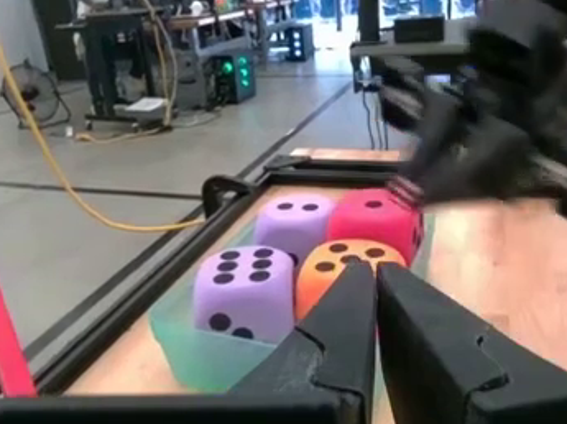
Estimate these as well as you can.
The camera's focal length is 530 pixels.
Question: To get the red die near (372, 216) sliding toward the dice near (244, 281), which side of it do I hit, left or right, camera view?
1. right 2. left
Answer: 1. right

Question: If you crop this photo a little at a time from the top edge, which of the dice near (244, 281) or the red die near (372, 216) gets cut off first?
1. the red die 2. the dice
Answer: 1. the red die

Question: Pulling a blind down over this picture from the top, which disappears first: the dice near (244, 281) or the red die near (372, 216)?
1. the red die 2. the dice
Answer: 1. the red die

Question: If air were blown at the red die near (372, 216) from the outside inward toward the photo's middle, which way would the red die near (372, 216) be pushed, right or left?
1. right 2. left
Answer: 2. left

